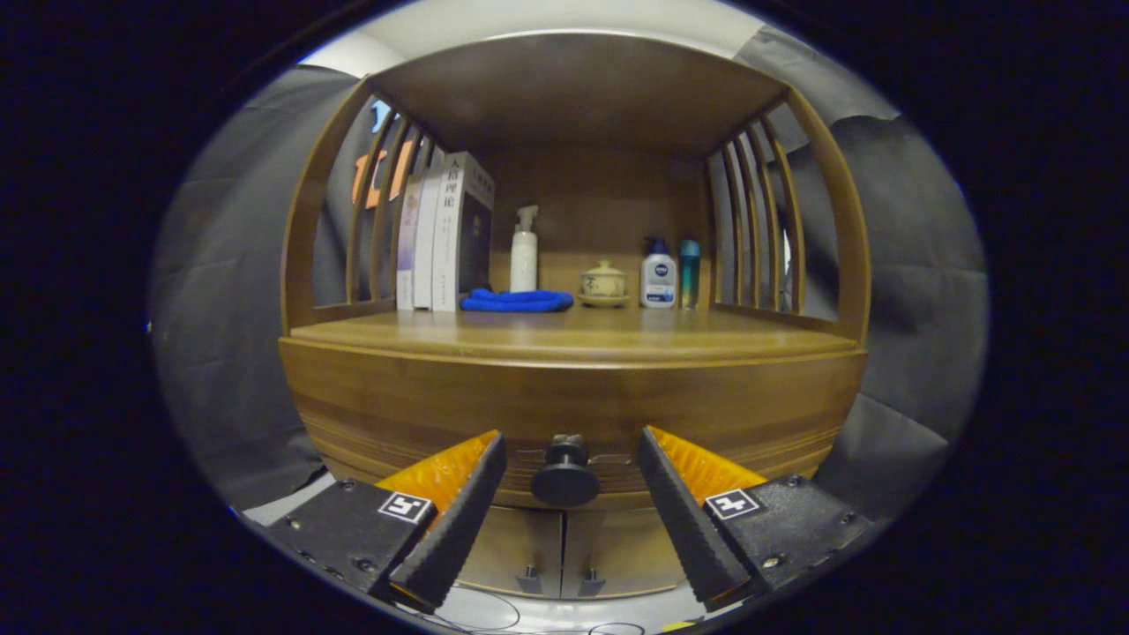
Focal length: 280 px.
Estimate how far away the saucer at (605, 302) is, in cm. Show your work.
Real size ~ 7.4 cm
Opposite edges: (579, 300), (626, 301)
Apparent size = sqrt((626 - 579)**2 + (301 - 300)**2) = 47 px
Depth = focal length * real size / apparent size = 280 * 7.4 / 47 = 44.1 cm
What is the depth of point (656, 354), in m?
0.16
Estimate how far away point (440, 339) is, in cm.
18.3
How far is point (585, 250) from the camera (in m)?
0.50
